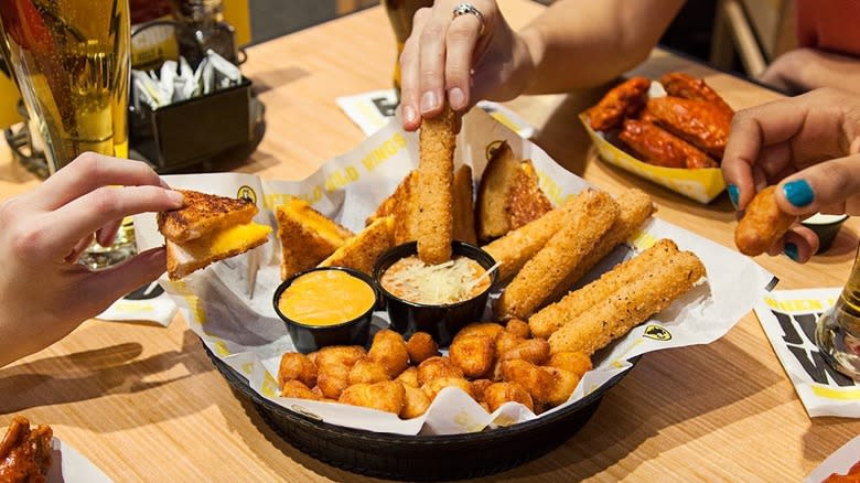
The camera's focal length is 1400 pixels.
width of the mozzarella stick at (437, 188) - 0.021 m
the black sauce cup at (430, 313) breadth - 0.063 m
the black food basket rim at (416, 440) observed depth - 0.710 m
